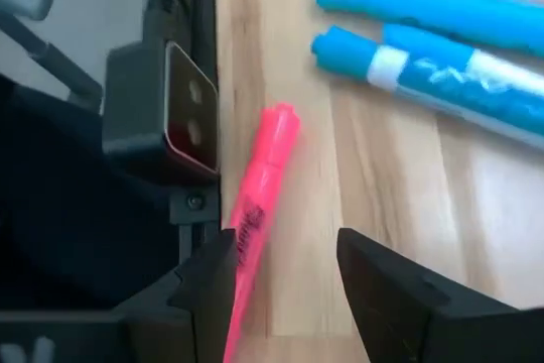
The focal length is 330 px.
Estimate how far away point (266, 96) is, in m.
0.156
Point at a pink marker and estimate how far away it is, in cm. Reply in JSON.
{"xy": [251, 217], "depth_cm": 13.1}
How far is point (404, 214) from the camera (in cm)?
13.2
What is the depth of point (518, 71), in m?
0.127
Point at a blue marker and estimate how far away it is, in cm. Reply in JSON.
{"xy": [531, 116], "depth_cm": 11.7}
